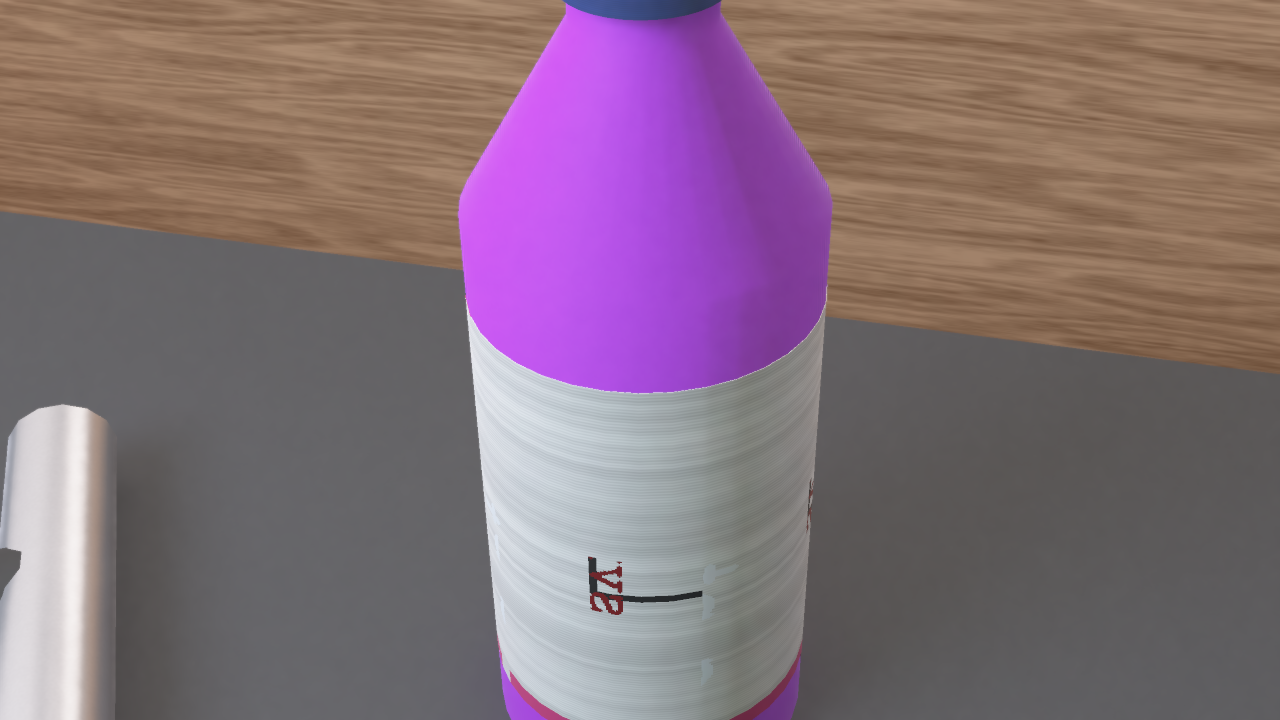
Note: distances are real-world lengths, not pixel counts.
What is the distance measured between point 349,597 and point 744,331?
158 mm

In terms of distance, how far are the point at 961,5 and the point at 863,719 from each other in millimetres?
460

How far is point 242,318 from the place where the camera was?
48.4 centimetres

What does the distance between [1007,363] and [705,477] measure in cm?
19.6

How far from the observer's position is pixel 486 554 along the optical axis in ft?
1.315

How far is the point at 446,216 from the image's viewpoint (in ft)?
2.876

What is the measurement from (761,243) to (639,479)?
0.049 metres

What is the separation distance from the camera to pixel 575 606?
0.312m

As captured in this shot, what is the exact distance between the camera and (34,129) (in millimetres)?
909

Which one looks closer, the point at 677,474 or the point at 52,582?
the point at 677,474

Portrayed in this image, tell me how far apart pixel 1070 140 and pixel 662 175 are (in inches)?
21.42

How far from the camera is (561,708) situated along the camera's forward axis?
1.093 ft

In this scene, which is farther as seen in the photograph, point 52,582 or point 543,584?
point 52,582

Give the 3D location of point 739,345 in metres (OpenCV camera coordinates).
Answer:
(0.017, -0.002, 0.275)

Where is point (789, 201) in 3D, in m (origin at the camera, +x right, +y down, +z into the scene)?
(0.026, -0.027, 0.275)

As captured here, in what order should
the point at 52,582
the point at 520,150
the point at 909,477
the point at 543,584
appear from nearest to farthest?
the point at 520,150, the point at 543,584, the point at 52,582, the point at 909,477

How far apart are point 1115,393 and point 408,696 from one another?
0.705ft

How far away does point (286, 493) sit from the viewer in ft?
1.378

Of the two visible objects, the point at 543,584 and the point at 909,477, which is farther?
the point at 909,477

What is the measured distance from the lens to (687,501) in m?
0.292

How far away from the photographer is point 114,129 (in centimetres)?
89.5

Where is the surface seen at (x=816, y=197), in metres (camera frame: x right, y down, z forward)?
(0.031, -0.029, 0.283)

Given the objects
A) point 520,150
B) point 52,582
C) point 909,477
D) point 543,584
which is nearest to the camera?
point 520,150
